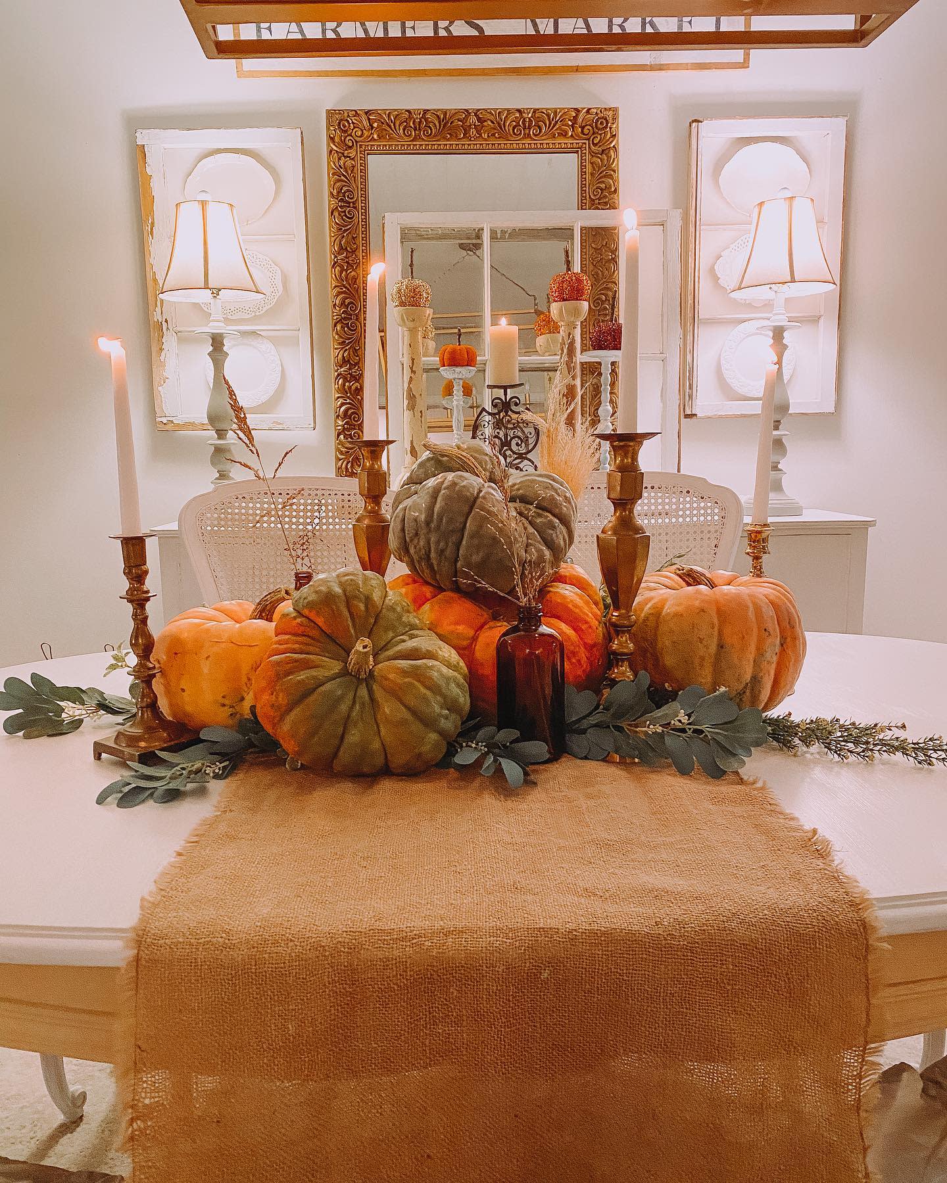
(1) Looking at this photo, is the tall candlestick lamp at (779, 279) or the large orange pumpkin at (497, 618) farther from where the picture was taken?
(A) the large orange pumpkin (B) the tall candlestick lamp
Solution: B
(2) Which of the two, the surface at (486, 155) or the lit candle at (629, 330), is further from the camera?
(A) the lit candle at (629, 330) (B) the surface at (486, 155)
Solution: B
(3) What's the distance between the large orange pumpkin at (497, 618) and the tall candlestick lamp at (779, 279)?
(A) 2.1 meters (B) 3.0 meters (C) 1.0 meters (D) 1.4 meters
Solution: A
